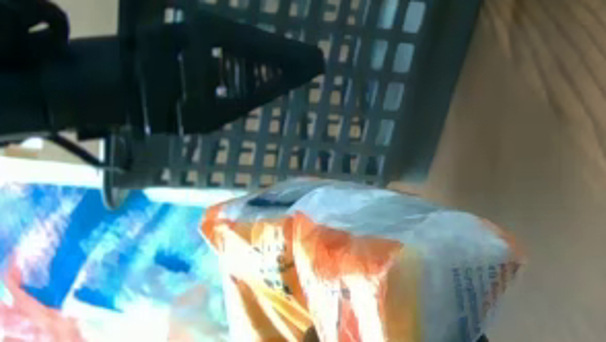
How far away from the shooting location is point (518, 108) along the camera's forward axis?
41.6cm

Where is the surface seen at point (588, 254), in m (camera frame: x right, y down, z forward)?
(0.134, 0.039, 0.304)

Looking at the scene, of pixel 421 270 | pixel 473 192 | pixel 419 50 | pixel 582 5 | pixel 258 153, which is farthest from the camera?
pixel 258 153

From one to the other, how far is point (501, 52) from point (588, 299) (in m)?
0.217

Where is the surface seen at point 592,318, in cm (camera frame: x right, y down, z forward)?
(13.1, 6.7, 29.3)

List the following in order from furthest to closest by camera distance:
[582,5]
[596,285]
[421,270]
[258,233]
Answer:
[582,5] > [596,285] > [258,233] > [421,270]

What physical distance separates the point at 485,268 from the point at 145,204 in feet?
3.549

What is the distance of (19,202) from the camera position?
111.9cm

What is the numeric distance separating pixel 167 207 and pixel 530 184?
0.826 m

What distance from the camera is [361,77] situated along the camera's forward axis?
543mm

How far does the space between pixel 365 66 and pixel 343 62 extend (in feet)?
0.064

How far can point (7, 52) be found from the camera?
0.382 metres

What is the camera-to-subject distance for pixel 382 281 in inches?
2.86

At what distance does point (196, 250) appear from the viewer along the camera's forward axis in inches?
45.95

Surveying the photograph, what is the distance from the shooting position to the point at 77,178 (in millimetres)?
1073

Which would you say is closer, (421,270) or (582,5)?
(421,270)

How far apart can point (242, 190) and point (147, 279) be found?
0.657 m

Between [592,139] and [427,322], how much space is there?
27.6 cm

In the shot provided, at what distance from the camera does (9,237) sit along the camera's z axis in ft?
3.769

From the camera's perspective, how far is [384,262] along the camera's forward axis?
0.242ft

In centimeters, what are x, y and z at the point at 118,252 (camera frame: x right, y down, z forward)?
(-30.2, 13.4, 116.5)

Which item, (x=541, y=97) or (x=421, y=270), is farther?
(x=541, y=97)

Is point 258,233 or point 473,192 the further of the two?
point 473,192
